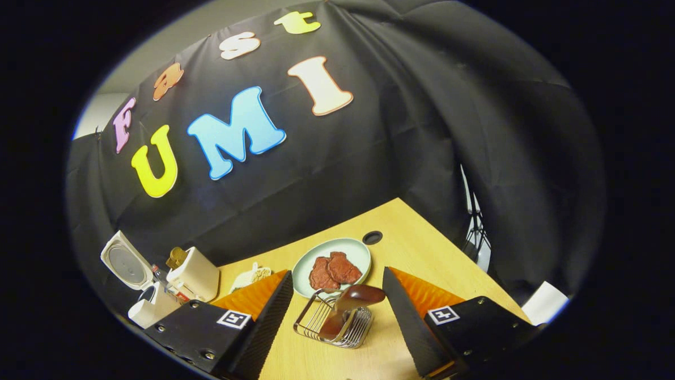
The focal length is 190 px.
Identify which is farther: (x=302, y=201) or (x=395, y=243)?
(x=302, y=201)

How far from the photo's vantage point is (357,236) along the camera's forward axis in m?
0.50

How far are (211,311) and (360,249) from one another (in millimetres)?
379

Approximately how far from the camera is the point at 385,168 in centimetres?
68.2

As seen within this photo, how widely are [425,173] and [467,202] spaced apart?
0.778ft

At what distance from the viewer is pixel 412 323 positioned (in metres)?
0.07

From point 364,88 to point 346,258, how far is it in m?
0.66

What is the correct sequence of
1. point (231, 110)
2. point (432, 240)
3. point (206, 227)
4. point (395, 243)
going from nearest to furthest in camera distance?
point (432, 240), point (395, 243), point (231, 110), point (206, 227)

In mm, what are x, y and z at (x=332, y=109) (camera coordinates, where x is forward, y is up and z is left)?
(622, 336, 18)

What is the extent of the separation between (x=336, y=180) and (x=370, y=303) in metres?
0.58

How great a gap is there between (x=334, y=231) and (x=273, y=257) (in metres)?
0.24

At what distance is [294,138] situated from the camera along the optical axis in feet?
2.07

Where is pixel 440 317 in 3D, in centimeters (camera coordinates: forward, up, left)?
(5.7, -6.9, -5.1)

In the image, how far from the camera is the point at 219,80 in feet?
1.71

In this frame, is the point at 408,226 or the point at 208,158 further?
the point at 208,158

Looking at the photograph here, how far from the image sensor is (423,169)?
0.63 metres

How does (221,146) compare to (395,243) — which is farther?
(221,146)

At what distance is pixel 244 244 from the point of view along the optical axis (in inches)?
27.28

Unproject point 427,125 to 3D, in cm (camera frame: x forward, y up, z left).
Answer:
(56.3, 26.4, -31.8)

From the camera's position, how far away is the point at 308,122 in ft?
2.05

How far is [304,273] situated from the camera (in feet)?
1.39

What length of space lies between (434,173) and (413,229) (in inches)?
12.43

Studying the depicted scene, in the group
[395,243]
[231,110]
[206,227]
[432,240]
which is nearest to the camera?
[432,240]
